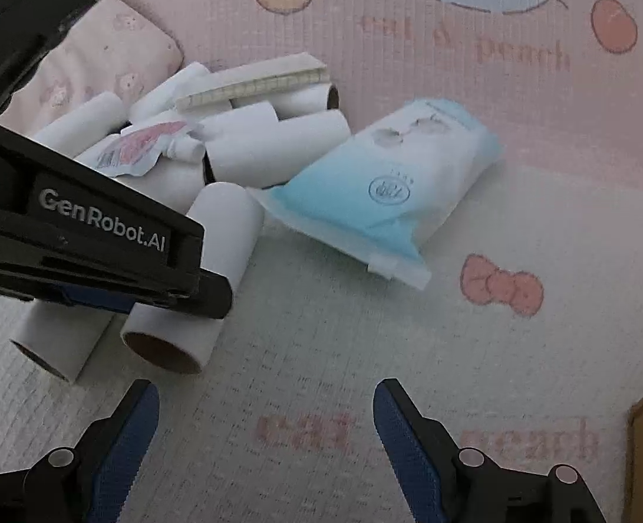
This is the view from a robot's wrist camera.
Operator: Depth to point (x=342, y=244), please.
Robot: 6.6 in.
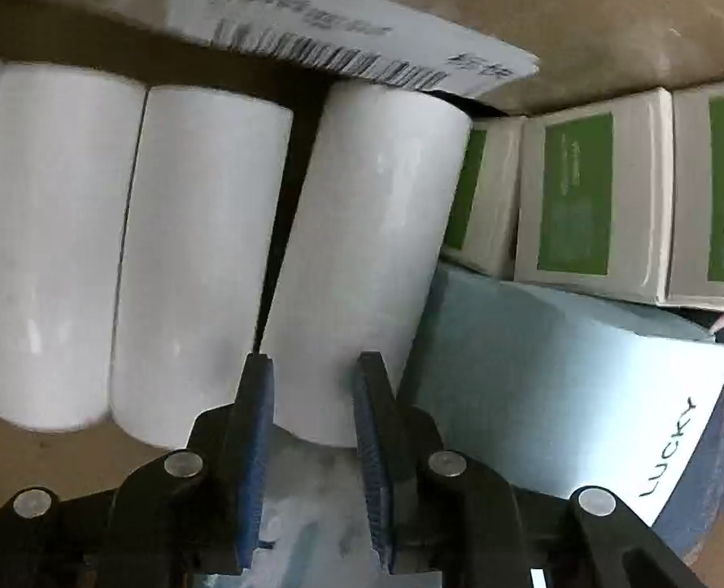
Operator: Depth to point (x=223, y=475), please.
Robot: 3.0 in.
